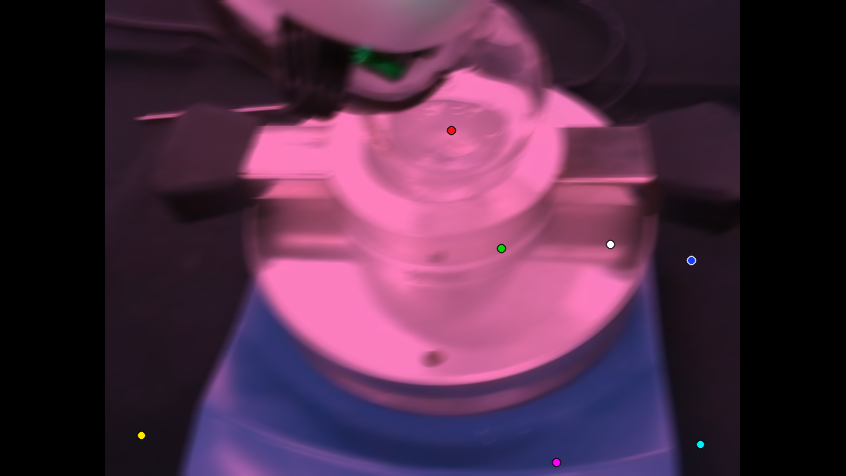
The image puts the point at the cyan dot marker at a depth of 25.2 cm.
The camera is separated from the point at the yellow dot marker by 26.8 cm.
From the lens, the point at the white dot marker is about 20.2 cm away.
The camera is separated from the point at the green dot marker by 19.1 cm.
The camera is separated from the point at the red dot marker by 16.5 cm.
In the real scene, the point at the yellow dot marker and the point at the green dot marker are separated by 18.6 cm, point to point.
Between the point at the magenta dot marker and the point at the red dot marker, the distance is 11.1 cm.
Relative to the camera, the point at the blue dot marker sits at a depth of 30.6 cm.
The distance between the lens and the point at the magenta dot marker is 19.5 cm.
